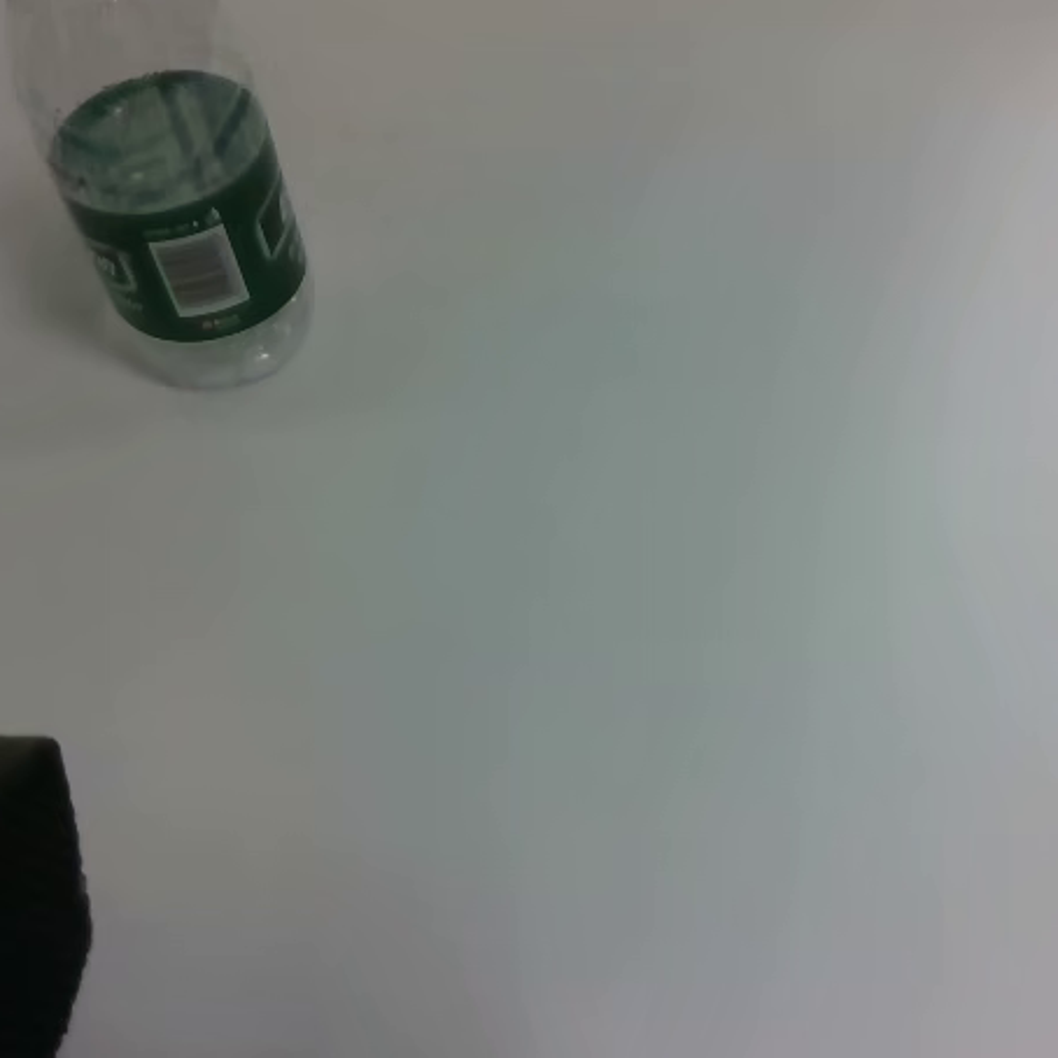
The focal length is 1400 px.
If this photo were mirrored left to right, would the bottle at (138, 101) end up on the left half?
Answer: No
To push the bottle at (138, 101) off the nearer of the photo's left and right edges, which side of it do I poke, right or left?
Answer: Right
